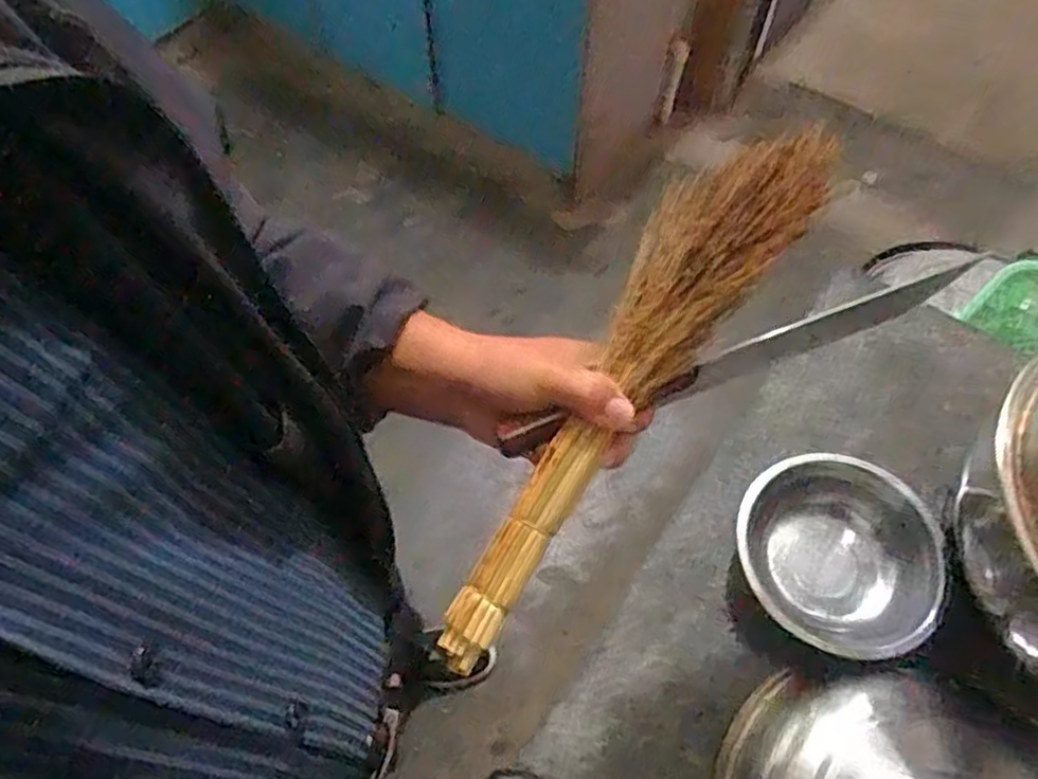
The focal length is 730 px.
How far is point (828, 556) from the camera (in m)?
0.644
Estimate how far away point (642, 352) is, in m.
0.395
